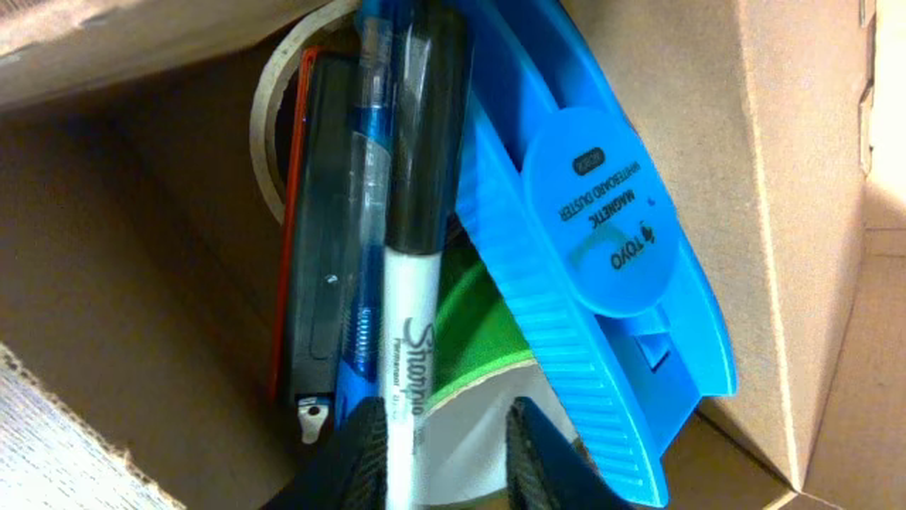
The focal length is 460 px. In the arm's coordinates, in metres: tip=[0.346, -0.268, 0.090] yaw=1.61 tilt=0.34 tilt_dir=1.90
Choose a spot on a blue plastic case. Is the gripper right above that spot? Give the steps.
Blue plastic case: pixel (564, 206)
Where the gripper would land: (429, 377)
Gap right in the image ≈ 0.034 m
Gap up in the image ≈ 0.039 m
Image right, in the arm's axes = (cos(yaw), sin(yaw)) = (cos(1.61), sin(1.61)) = (-0.039, 0.999)
Image up, in the arm's axes = (-sin(yaw), cos(yaw)) = (-0.999, -0.039)
Move = gap right × image right + gap up × image up = 0.034 × (-0.039, 0.999) + 0.039 × (-0.999, -0.039) = (-0.040, 0.032) m
Goal = tip + move = (0.346, -0.268) + (-0.040, 0.032) = (0.306, -0.236) m
Distance to move = √((-0.040)² + 0.032²) = 0.051 m
Lined up (within 0.02 m)? 0.051 ≥ 0.02, so no
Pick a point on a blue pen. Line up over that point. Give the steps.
Blue pen: pixel (357, 370)
Where the gripper would land: (429, 377)
Gap right in the image ≈ -0.016 m
Gap up in the image ≈ -0.002 m
Image right, in the arm's axes = (cos(yaw), sin(yaw)) = (cos(1.61), sin(1.61)) = (-0.039, 0.999)
Image up, in the arm's axes = (-sin(yaw), cos(yaw)) = (-0.999, -0.039)
Move = gap right × image right + gap up × image up = -0.016 × (-0.039, 0.999) + (-0.002) × (-0.999, -0.039) = (0.003, -0.016) m
Goal = tip + move = (0.346, -0.268) + (0.003, -0.016) = (0.349, -0.284) m
Distance to move = √(0.003² + (-0.016)²) = 0.016 m
Lined up before moving (within 0.02 m)? 0.016 < 0.02, so yes
